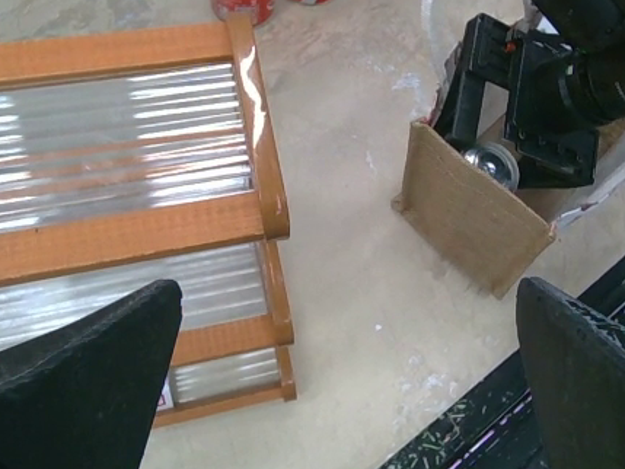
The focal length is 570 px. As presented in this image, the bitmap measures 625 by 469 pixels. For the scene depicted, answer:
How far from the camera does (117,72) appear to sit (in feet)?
0.840

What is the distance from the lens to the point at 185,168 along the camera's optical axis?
0.250 metres

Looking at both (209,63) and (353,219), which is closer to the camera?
(209,63)

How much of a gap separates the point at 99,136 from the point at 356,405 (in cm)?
35.0

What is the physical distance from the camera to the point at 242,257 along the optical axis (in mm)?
373

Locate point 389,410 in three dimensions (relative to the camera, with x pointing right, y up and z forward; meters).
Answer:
(0.070, -0.157, 0.515)

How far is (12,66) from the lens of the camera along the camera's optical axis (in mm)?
251

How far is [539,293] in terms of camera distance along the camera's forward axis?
0.122 meters

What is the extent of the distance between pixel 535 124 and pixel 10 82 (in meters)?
0.329

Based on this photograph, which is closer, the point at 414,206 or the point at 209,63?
the point at 209,63

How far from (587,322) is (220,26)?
0.713ft

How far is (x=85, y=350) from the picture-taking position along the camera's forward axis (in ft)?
0.363

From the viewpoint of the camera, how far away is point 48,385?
0.100 metres

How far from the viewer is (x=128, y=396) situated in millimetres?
128

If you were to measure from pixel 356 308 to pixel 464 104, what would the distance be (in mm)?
220

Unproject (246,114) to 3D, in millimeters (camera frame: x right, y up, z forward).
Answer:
(-27, 50, 238)

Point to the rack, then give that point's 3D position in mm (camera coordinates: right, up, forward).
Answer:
[80,206], at (-95, 12, 245)

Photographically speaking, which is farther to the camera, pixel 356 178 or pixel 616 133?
pixel 356 178
